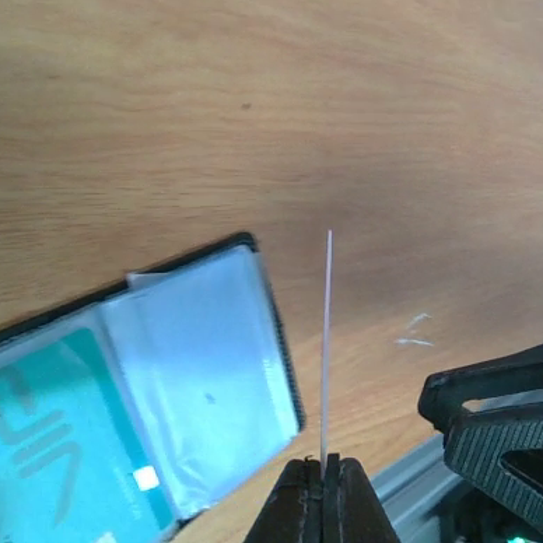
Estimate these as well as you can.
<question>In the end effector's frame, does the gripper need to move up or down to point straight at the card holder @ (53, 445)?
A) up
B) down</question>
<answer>B) down</answer>
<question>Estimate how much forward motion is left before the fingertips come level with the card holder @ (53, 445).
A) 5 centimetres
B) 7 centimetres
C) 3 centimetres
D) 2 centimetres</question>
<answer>B) 7 centimetres</answer>
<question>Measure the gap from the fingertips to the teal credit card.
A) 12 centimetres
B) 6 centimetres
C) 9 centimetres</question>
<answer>A) 12 centimetres</answer>
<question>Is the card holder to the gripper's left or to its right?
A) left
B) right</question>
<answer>A) left</answer>
